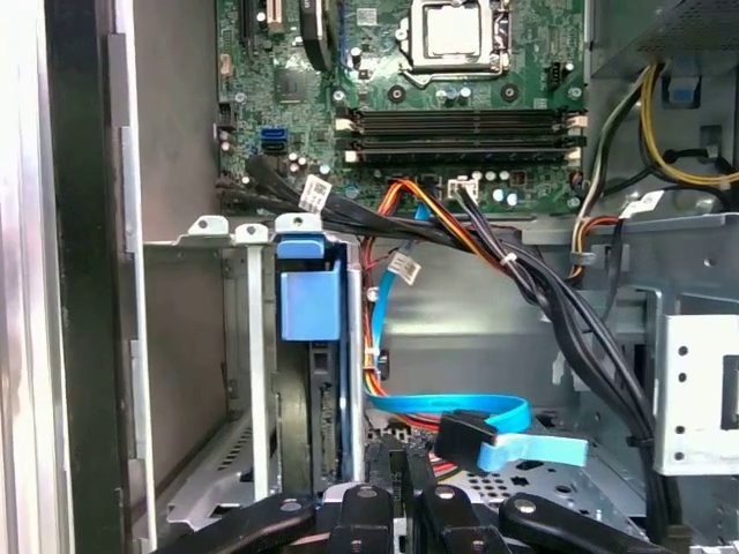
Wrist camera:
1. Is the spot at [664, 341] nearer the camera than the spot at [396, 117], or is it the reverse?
spot at [664, 341]
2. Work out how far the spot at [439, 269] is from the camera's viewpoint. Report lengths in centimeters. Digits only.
33.1
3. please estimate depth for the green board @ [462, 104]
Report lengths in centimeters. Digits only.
30.4
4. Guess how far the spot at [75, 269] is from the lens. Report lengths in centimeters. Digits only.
15.7
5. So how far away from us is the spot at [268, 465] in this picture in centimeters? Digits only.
18.3
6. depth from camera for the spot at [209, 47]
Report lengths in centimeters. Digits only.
29.6
